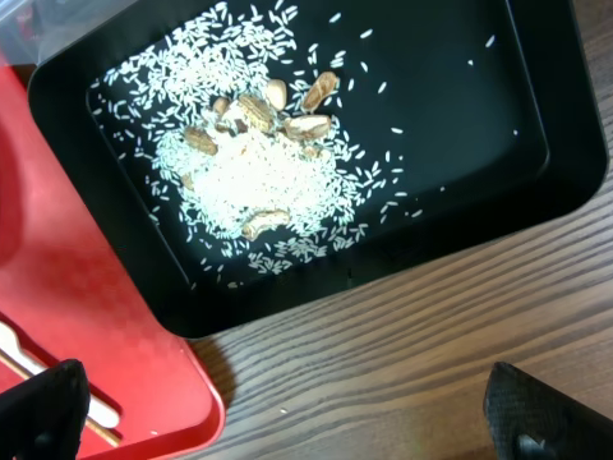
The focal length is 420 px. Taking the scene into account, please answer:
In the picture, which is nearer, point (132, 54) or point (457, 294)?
point (132, 54)

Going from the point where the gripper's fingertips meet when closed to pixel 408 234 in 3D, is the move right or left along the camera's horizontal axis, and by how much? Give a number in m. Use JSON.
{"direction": "right", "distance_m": 0.069}

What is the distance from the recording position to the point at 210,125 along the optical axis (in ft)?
0.833

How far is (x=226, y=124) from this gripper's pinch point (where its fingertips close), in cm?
18.8

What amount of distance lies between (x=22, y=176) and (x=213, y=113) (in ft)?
0.504

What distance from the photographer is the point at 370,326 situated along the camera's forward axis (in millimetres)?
301

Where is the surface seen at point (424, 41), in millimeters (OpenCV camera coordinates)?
(64, -103, 229)

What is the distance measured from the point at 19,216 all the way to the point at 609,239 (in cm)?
40.1

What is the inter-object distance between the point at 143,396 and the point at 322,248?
0.681 feet

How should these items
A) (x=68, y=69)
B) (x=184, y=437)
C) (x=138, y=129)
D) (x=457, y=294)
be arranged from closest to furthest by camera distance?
(x=68, y=69) → (x=138, y=129) → (x=457, y=294) → (x=184, y=437)

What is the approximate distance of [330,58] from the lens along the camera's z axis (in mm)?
236

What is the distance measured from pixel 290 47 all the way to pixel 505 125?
13.1 cm

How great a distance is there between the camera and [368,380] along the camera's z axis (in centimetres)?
31.7

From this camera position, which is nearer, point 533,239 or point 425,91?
point 425,91

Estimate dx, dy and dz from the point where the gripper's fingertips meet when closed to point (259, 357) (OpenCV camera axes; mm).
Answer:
(-32, 64, 226)

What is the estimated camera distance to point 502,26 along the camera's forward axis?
0.223 meters

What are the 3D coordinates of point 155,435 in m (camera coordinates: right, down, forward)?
(-0.134, 0.182, 0.359)

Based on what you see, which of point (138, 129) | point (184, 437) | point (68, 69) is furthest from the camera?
point (184, 437)

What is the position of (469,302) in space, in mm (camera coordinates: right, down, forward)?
(110, 49, 286)

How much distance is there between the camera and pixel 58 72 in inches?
8.89

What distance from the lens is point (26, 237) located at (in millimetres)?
301

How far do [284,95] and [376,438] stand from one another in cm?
27.4

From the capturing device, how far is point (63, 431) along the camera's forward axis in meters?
0.082

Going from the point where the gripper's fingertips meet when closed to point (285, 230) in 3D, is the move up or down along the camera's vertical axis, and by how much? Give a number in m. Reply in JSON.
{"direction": "up", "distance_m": 0.034}

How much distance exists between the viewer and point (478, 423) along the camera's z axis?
32.1cm

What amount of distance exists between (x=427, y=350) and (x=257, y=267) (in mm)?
136
